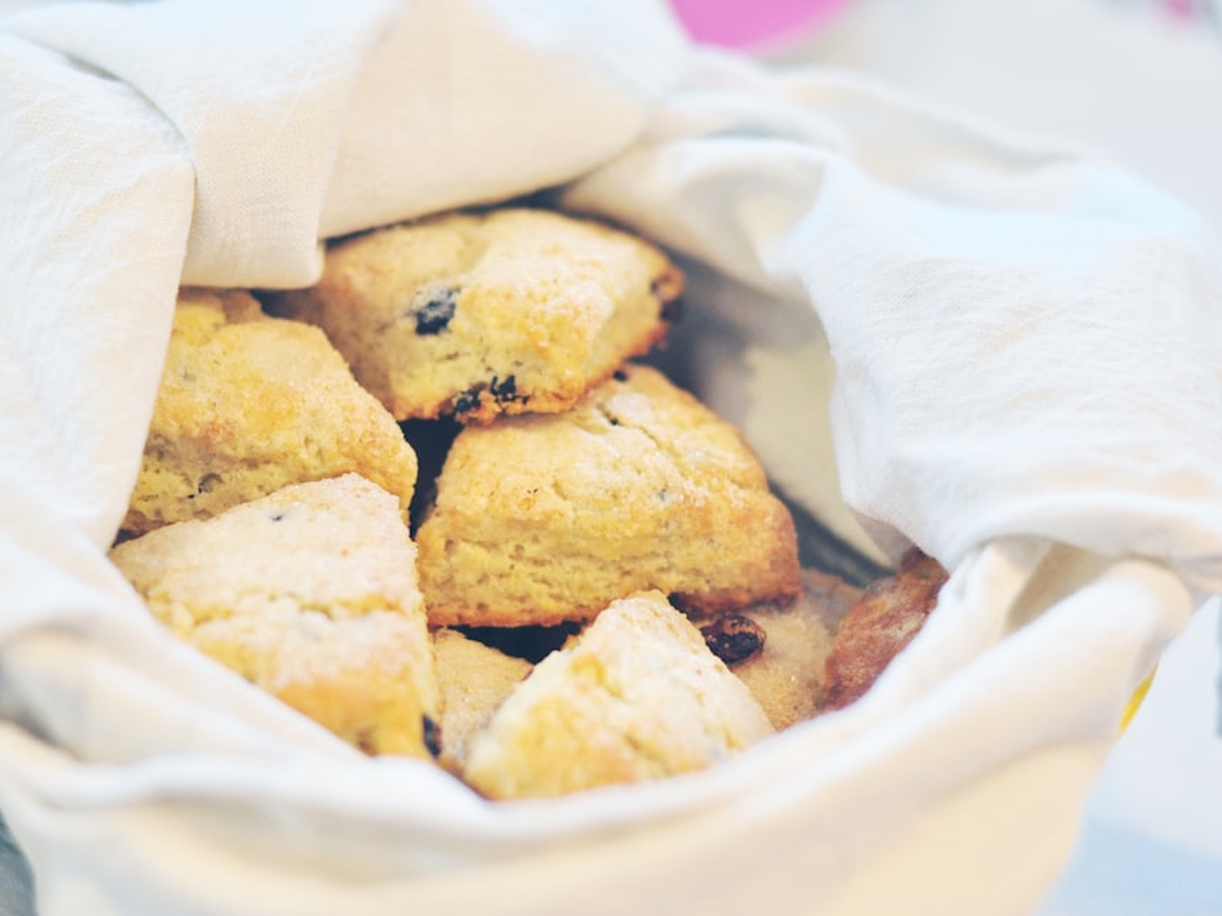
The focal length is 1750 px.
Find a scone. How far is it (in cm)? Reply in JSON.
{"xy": [488, 310], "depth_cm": 35.6}
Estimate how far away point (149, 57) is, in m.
0.342
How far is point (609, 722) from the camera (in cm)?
28.6
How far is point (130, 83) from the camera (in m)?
0.343
